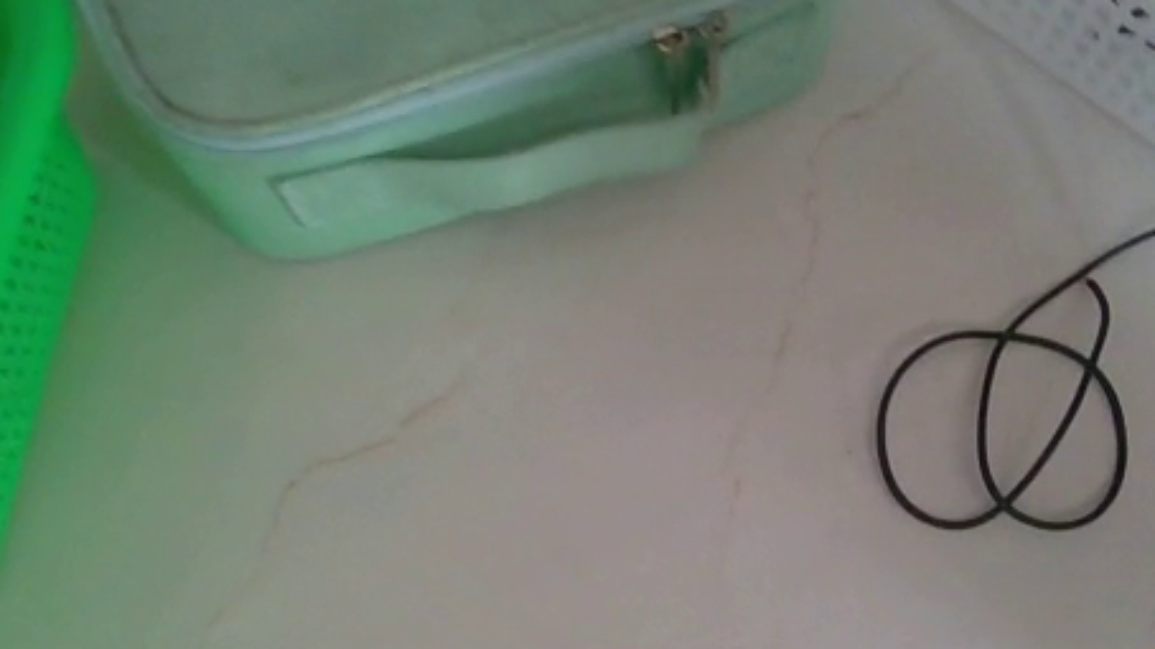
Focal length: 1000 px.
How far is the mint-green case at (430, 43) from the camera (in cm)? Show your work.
Actual span ≈ 23.9 cm
Opposite edges: (100, 43), (825, 43)
Span in pixels = 825 - 100 = 725 px
Depth = focal length · actual span / span in pixels = 1000 · 23.9 / 725 = 33.0 cm
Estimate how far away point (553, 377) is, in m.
0.368
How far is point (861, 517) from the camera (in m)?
0.362
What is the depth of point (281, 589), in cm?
34.3
